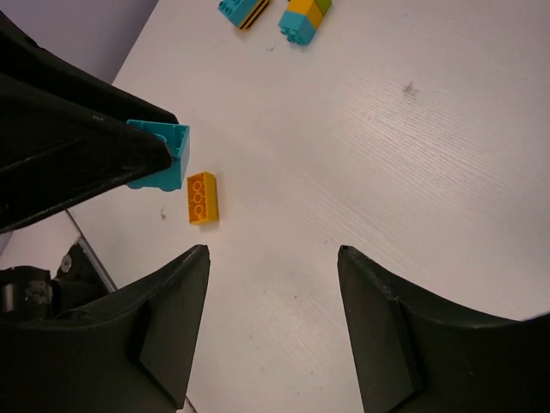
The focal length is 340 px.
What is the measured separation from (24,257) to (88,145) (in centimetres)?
66.2

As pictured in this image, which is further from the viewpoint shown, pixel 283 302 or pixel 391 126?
pixel 283 302

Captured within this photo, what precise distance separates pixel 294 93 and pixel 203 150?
148mm

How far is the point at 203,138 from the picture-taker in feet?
1.55

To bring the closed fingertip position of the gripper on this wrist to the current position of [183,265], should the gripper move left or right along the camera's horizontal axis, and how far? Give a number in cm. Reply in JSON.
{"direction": "left", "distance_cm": 3.1}

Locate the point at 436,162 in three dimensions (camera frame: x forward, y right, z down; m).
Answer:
(0.319, 0.156, -0.041)

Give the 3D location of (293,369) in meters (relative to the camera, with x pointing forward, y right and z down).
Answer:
(0.353, 0.023, 0.172)

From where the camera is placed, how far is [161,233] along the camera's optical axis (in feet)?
1.58

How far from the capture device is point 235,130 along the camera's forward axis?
446 millimetres

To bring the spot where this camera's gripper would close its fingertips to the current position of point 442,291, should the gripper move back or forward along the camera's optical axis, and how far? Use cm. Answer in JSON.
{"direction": "forward", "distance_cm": 15.0}

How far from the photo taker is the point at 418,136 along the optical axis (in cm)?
33.1

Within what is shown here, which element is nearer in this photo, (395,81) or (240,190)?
(395,81)

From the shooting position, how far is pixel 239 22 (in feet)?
1.47

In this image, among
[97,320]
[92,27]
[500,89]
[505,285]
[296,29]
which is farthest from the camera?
[92,27]

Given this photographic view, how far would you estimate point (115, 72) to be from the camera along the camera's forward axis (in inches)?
24.90

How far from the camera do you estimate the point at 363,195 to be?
0.35m

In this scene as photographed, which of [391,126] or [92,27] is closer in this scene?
[391,126]

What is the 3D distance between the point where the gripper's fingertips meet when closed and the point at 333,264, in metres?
0.22

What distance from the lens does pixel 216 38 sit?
49.4cm

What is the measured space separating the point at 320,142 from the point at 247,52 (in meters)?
0.18

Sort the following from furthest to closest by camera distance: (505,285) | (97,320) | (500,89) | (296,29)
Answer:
(296,29) > (500,89) > (505,285) > (97,320)

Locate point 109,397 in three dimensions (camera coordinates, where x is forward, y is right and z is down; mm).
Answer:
(67, -32, 38)

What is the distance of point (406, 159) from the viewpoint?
333 millimetres

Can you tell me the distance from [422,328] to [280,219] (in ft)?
1.08

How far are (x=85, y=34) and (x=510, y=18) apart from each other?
0.61 meters

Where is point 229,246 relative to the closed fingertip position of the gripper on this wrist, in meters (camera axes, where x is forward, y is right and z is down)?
(0.270, -0.052, 0.030)

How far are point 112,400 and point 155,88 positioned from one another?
1.806 ft
